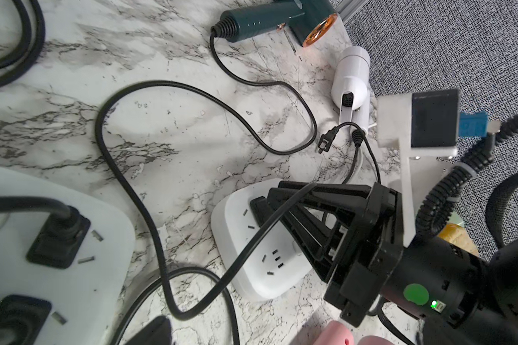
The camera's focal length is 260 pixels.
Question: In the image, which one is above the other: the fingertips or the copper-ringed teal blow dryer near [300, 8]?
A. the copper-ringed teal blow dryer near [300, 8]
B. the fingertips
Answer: A.

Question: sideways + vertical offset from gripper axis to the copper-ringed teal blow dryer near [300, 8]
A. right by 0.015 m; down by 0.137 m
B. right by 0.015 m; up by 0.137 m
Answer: B.

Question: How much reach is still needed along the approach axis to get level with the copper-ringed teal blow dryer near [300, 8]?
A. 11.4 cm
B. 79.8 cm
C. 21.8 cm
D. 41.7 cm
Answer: D.

